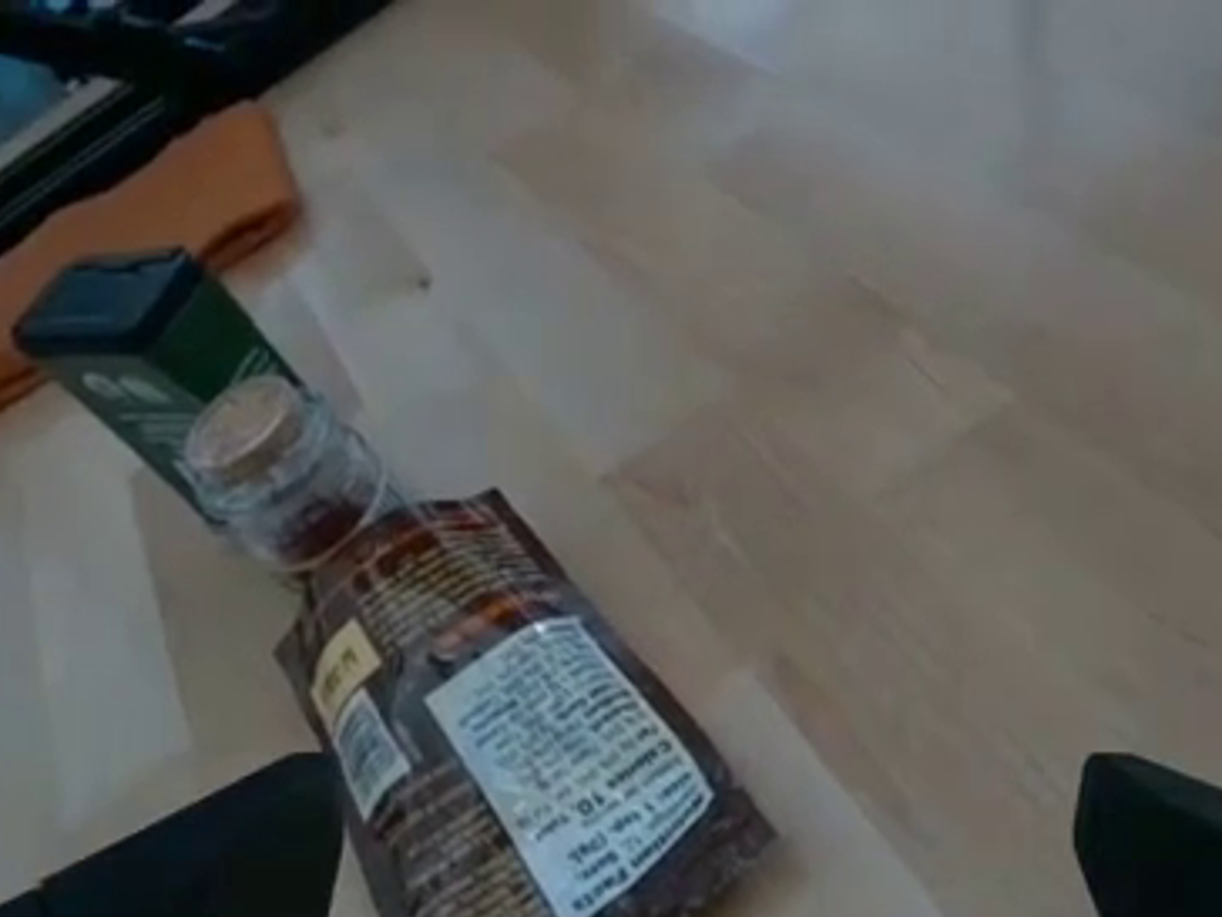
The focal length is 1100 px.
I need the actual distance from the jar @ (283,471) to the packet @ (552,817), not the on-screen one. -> Close to 10.2 cm.
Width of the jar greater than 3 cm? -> Yes.
